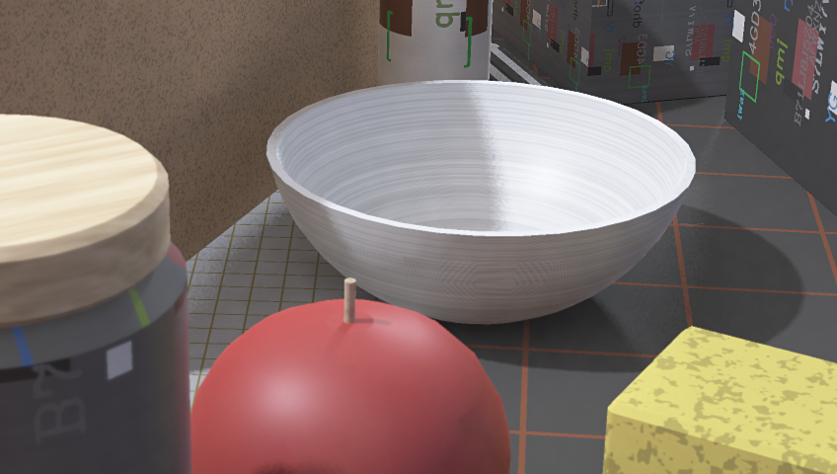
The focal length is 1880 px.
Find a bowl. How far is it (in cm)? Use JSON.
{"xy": [479, 185], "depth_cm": 65.0}
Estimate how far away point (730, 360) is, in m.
0.505
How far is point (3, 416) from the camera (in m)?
0.316
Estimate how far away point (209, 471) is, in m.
0.416
